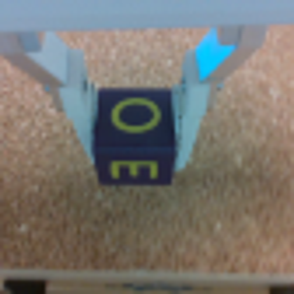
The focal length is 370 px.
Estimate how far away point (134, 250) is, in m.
0.216
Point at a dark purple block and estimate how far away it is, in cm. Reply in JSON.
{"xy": [134, 141], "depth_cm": 16.3}
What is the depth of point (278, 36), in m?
0.290
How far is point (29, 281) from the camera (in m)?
0.258
